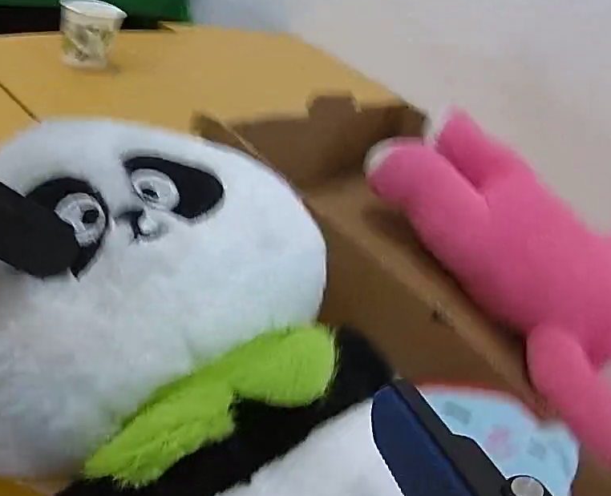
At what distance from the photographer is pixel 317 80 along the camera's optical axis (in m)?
0.808

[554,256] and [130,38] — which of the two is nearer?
[554,256]

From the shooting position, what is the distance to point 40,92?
0.414 metres

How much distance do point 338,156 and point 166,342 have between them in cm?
38.1

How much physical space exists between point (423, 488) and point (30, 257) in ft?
0.368

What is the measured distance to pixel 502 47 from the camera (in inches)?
32.88

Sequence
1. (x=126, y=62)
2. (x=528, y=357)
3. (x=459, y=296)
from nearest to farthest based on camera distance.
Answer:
(x=528, y=357)
(x=459, y=296)
(x=126, y=62)

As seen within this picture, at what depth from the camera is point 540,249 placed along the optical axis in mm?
375

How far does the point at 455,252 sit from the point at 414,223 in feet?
0.144

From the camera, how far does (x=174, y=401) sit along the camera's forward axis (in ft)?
0.397

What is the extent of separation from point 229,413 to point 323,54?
1008 mm

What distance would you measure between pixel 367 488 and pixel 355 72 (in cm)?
97.8

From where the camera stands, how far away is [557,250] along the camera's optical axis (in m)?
0.374

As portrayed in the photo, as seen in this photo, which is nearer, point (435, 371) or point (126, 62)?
point (435, 371)

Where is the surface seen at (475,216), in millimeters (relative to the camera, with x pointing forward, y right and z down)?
(397, 144, -25)

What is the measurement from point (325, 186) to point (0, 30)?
91.7 cm

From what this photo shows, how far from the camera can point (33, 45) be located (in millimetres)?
503

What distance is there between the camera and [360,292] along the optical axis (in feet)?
0.838

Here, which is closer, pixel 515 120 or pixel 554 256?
pixel 554 256

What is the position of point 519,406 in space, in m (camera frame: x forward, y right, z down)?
(0.199, 0.100, 0.069)

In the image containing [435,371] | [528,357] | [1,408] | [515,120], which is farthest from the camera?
[515,120]

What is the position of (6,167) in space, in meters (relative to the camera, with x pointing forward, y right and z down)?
(0.144, -0.101, -0.028)

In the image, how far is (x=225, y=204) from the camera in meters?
0.160
